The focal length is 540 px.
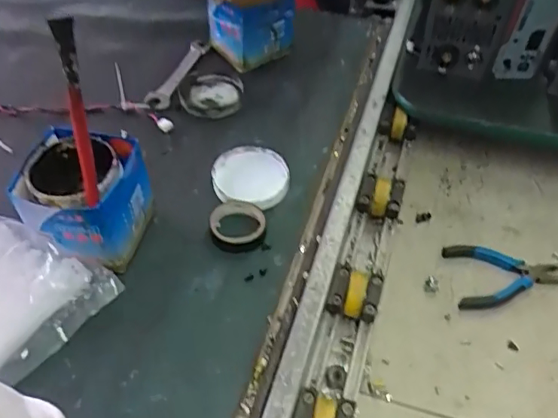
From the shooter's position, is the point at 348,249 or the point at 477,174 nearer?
the point at 348,249

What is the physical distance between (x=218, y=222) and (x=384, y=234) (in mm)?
203

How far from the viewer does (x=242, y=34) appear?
75.8cm

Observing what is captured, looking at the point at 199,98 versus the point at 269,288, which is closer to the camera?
the point at 269,288

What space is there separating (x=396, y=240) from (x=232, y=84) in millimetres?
305

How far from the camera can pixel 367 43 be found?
2.724 ft

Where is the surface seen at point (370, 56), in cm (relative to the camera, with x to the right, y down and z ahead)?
(13.8, -23.1, 81.1)

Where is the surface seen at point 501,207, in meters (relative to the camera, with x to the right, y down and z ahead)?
(0.297, -0.002, 0.714)

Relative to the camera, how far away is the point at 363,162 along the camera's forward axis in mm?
656

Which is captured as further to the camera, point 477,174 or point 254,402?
point 477,174

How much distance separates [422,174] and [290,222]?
256mm

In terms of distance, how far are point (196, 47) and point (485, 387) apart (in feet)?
1.918

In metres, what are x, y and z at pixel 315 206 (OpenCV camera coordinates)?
(0.043, -0.003, 0.624)

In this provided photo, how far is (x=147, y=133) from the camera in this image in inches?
25.18

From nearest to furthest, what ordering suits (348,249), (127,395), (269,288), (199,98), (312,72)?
(127,395), (269,288), (348,249), (199,98), (312,72)

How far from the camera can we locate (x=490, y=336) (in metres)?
0.587

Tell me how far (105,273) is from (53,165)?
123mm

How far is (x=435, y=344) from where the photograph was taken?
579mm

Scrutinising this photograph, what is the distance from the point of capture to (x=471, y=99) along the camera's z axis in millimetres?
780

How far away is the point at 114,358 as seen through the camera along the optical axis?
0.479 m

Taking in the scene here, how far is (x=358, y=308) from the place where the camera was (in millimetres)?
567

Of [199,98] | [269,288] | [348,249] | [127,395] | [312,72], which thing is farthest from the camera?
[312,72]

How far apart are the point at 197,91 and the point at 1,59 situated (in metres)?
0.287
